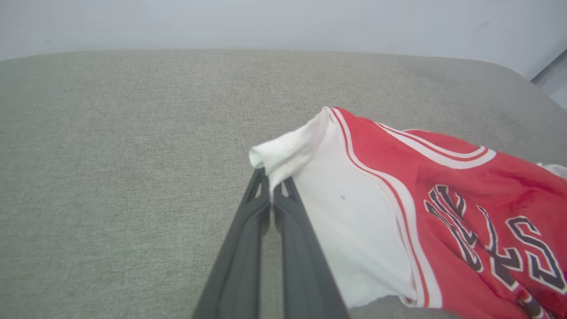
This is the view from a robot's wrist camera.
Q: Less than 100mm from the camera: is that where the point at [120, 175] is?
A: No.
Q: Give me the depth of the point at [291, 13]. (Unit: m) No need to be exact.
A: 0.49m.
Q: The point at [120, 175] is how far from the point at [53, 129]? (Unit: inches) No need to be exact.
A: 4in.
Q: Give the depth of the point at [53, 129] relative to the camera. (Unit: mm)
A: 217mm.
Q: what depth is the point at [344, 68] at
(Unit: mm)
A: 357mm.
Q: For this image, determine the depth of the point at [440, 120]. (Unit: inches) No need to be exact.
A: 12in.
